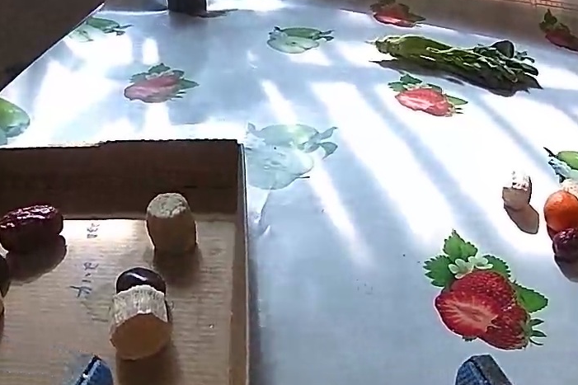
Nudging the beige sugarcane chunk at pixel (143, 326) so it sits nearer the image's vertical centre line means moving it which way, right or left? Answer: right
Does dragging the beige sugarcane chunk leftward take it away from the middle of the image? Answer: yes
